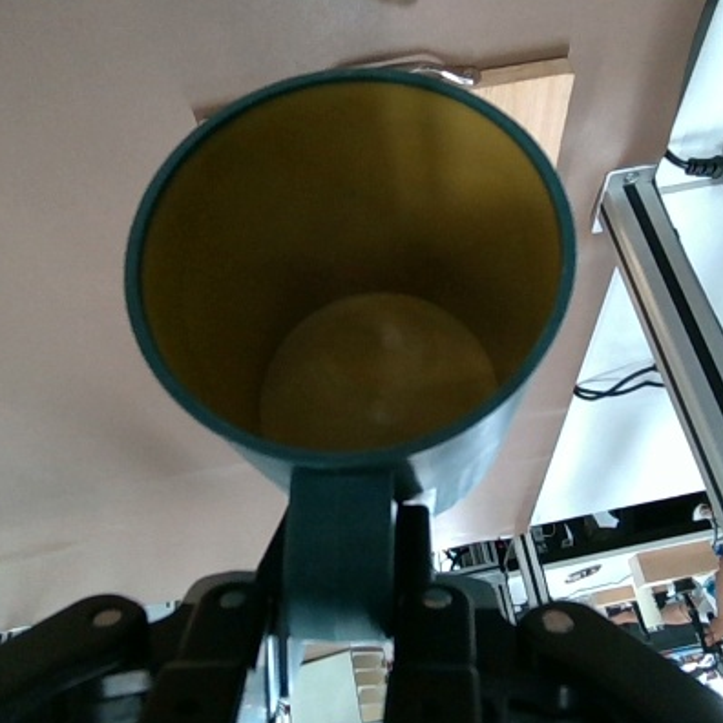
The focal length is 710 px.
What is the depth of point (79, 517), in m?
1.019
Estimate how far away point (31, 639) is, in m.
0.105
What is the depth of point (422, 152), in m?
0.152
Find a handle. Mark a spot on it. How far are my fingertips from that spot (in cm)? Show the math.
Where the fingertips would meet: at (353, 571), depth ≈ 16.4 cm
Handle: at (338, 550), depth ≈ 11.6 cm
Ahead = object depth - fingertip depth = 11.6 - 16.4 = -4.8 cm
Right of the fingertips ≈ 0.1 cm
Down from the fingertips ≈ -2.2 cm
Total distance = √(ahead² + right² + down²) = √((-4.8)² + 0.1² + (-2.2)²) = 5.3 cm
